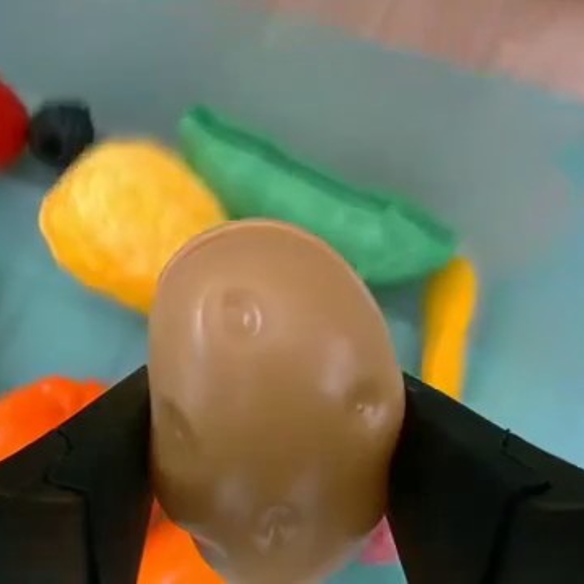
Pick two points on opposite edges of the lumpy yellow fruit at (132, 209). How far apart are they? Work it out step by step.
Physical size ≈ 4.4 cm
Edges: (76, 279), (176, 156)
Size in pixels = √((176 - 76)² + (279 - 156)²) = 159 px
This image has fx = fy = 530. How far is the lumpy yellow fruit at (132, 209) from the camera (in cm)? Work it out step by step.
Depth = focal length · physical size / size in pixels = 530 · 4.4 / 159 = 14.7 cm
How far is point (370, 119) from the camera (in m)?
0.210
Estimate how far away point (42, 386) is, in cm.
13.2
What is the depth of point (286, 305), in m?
0.076
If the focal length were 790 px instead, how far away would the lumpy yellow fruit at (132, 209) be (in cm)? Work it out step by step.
Depth = focal length · physical size / size in pixels = 790 · 4.4 / 159 = 21.9 cm
